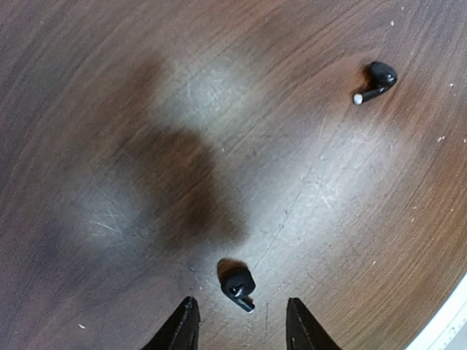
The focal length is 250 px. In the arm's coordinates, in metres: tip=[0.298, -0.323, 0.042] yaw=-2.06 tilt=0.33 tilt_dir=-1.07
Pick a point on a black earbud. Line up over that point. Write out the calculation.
Black earbud: at (383, 76)
Going straight down, the gripper lands at: (232, 275)
Offset right in the image: about 0.083 m
Offset up in the image: about 0.108 m
Image right, in the arm's axes = (cos(yaw), sin(yaw)) = (cos(-2.06), sin(-2.06)) = (-0.470, -0.883)
Image up, in the arm's axes = (-sin(yaw), cos(yaw)) = (0.883, -0.470)
Move = offset right * image right + offset up * image up = 0.083 * (-0.470, -0.883) + 0.108 * (0.883, -0.470) = (0.056, -0.124) m
New position = tip + move = (0.298, -0.323) + (0.056, -0.124) = (0.354, -0.447) m
Length of the move = sqrt(0.056^2 + (-0.124)^2) = 0.136 m
Already lined up (within 0.02 m)? 0.136 >= 0.02, so no
